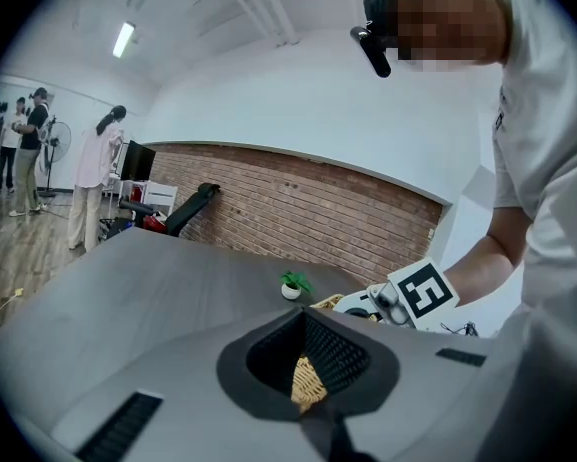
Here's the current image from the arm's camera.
**What depth does the camera see the brick wall at column 309, row 212 at? Report lengths in cm. Digits only.**
109.1

**How far does the camera sit from the surface at column 281, row 252? Report lengths in cm. Digits only.**
118.4

**What's the spatial distance between the brick wall at column 309, row 212 and the surface at column 304, row 97? Report lengths in cm. Digits only.**
91.9

**Need depth of the surface at column 292, row 106 from the camera. Report lengths in cm. Digits only.**
98.6

**How far away does the surface at column 327, row 178 sit from the point where this was shot? Report lengths in cm. Digits only.**
103.2

